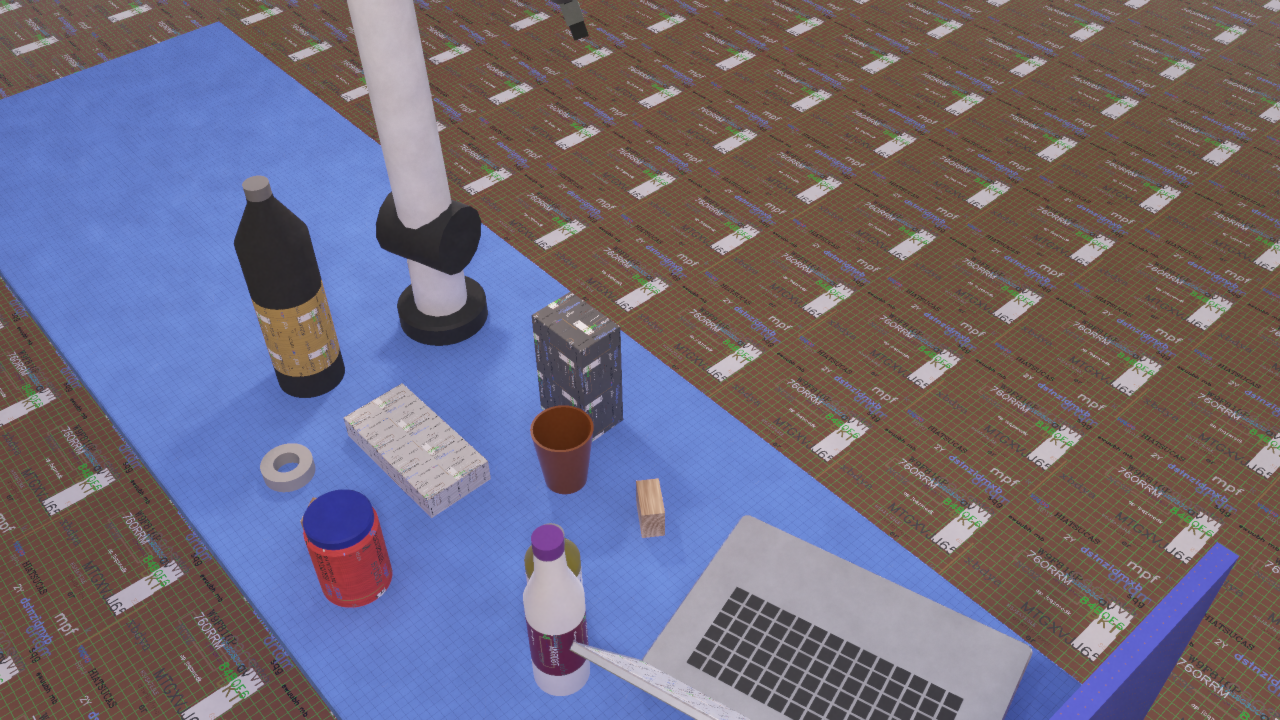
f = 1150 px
camera to the bottle @ (555, 616) longer than camera to the box @ (579, 360)?
No.
How much more distant than the laptop @ (817, 643) is the spot at (840, 413)?
Approximately 1.28 m.
Depth check: is the spot at (880, 489) in front of the spot at (896, 621) from the camera's point of view?
No.
How far away does the spot at (819, 564) sit from the point where this was shot?
Approximately 1.30 m.
What's the camera's distance to the spot at (646, 495)?
Approximately 1.34 m.
Judging by depth only, is the spot at (926, 702) nearer to the viewer than the spot at (537, 434)?
Yes.
How far apart are the bottle @ (555, 616) and the box @ (579, 360) in real space, point to point?
Approximately 0.35 m.
